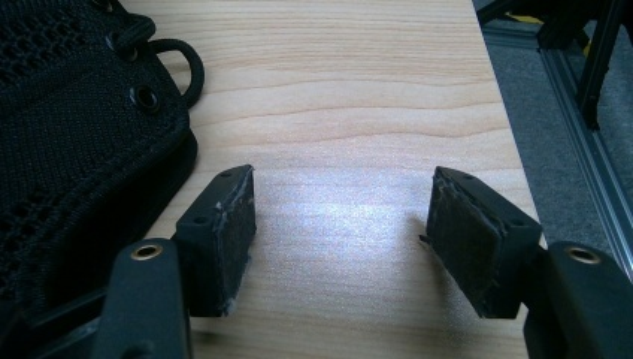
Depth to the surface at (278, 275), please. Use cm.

10.4cm

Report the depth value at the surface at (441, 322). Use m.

0.098m

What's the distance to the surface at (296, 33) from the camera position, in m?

0.159m

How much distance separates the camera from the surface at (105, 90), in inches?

3.6in

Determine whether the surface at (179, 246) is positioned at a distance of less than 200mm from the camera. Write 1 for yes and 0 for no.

1

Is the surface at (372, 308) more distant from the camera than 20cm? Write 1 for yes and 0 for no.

0

